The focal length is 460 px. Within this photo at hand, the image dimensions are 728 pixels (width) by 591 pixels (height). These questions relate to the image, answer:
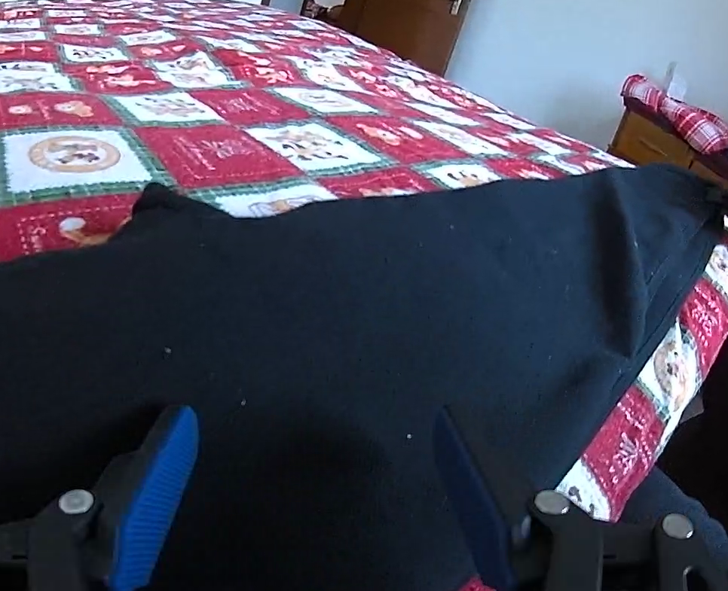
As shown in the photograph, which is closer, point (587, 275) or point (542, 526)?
point (542, 526)

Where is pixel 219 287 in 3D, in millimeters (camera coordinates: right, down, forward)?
(-45, -2, 140)

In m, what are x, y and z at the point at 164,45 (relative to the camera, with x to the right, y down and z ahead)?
(-0.261, -0.342, 0.515)

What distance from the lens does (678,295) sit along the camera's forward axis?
296mm

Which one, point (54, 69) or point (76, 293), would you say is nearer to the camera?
point (76, 293)

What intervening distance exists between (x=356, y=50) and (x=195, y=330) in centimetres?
94.2

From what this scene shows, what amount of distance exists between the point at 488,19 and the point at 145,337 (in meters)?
2.80

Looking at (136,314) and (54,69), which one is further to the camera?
(54,69)

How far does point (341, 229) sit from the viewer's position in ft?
0.60

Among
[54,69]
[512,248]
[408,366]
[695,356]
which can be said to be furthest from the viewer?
[54,69]

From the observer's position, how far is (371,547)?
0.11 m

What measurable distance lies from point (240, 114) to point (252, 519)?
327 millimetres

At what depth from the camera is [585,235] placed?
0.29 metres

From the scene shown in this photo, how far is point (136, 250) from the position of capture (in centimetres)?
13.4

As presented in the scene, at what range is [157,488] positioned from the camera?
8.0 centimetres

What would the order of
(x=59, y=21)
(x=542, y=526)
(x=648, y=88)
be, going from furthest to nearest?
(x=648, y=88) → (x=59, y=21) → (x=542, y=526)

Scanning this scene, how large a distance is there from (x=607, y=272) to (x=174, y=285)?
0.26 meters

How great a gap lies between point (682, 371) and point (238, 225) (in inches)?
11.90

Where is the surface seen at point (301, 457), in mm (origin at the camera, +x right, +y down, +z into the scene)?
(-16, 43, 117)

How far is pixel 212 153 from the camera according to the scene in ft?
0.85

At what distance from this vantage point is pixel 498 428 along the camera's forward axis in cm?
15.9

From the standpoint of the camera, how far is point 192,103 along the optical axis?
33.8 cm

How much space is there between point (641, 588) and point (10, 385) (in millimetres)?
148
